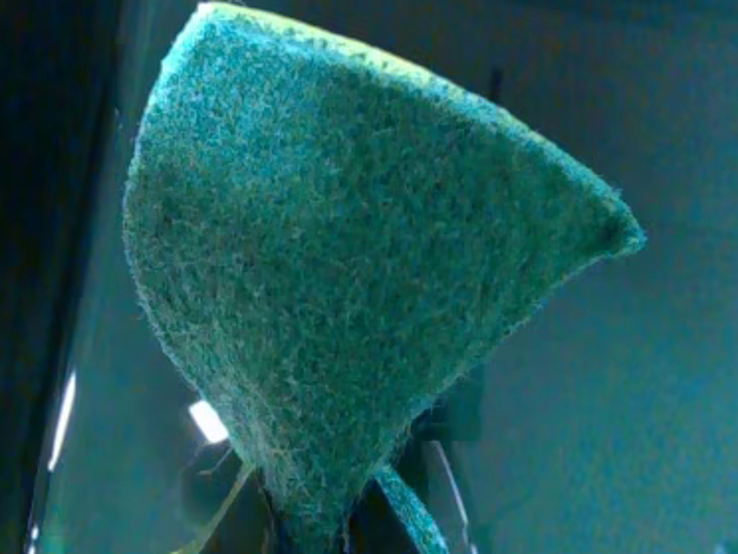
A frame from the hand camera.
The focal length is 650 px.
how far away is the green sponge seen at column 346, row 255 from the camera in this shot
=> 7.7 centimetres
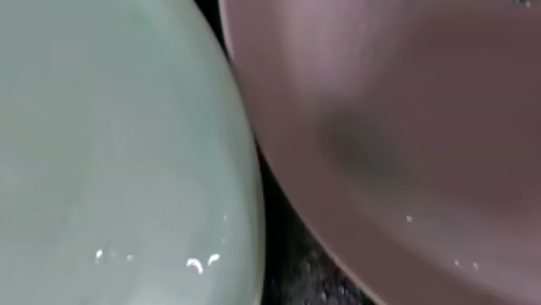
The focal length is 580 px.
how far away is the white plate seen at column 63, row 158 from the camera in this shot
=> 15.1 centimetres
